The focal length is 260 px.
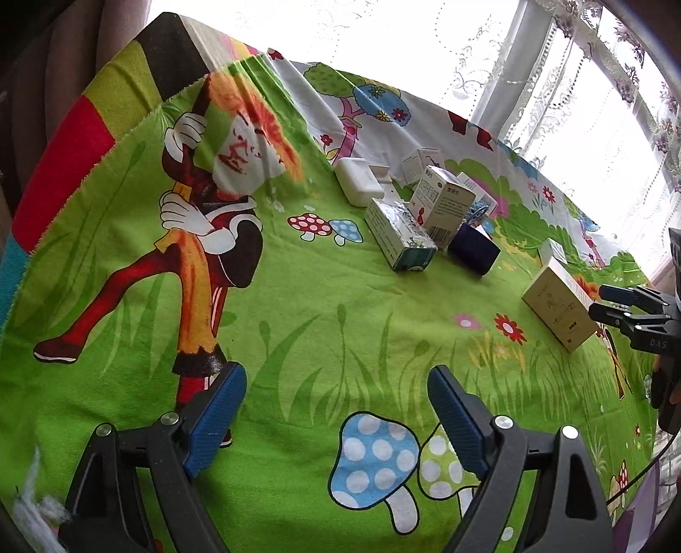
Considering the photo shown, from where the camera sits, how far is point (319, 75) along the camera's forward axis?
29.3 centimetres

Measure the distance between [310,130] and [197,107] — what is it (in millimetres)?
175

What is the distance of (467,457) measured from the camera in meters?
0.07

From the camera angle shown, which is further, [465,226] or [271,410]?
[465,226]

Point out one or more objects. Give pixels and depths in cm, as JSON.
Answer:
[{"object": "white charger-like block", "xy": [358, 185], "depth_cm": 24.7}]

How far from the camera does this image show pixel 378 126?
1.021 ft

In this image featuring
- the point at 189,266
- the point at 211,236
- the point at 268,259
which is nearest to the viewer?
the point at 189,266

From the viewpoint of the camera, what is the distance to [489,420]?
7.0cm

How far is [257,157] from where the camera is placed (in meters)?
0.17

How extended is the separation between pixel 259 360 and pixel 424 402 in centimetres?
9.3

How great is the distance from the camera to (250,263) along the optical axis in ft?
0.54

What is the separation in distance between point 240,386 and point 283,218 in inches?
5.63

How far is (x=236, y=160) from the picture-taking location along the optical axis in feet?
0.52

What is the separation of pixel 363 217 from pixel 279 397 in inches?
7.44

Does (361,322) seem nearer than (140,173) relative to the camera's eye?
No

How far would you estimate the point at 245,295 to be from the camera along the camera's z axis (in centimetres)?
14.9

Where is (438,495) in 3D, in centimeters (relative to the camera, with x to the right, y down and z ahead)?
(5.0, 10.0, 9.4)

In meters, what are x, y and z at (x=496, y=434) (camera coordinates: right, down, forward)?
(0.051, 0.045, 0.063)
